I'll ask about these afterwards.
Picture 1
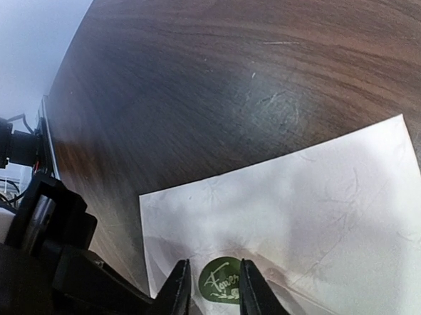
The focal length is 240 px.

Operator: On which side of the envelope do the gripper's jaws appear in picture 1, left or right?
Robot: Left
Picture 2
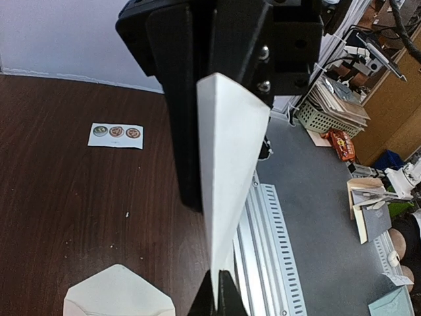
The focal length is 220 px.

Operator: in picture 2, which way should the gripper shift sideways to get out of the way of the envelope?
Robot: Right
